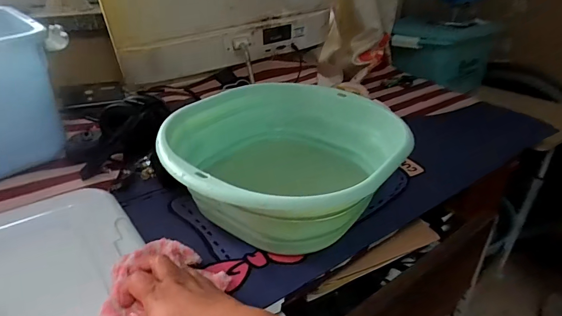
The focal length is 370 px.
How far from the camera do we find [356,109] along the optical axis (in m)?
0.595

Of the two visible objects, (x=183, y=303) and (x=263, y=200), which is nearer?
(x=183, y=303)

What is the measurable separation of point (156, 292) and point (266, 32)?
65.2 centimetres

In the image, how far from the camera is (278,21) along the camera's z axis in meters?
0.861

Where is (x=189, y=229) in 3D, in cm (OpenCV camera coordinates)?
(-12.8, 10.0, 51.4)

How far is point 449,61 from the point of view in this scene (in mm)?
1021

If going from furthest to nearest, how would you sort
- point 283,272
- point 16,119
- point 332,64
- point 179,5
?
point 332,64 > point 179,5 > point 16,119 > point 283,272

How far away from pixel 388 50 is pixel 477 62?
0.777ft

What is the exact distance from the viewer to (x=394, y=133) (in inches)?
20.86

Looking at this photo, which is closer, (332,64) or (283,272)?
(283,272)

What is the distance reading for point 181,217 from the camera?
1.763 ft

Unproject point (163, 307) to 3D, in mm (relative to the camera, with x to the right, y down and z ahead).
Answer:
(-109, 140, 344)

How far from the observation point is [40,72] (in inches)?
21.91

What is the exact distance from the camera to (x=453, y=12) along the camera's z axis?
3.231 feet

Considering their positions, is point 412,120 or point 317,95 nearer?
point 317,95

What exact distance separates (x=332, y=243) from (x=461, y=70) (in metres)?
0.793

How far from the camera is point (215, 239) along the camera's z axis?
0.501 meters

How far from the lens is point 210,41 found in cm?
81.2

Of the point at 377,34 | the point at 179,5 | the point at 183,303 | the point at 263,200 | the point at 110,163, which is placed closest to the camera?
the point at 183,303

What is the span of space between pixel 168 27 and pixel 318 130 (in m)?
0.397

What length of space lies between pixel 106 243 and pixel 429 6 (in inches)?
40.43

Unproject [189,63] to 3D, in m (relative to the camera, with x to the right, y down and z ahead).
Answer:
(-0.205, -0.212, 0.825)

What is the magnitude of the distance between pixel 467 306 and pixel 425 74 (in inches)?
29.60
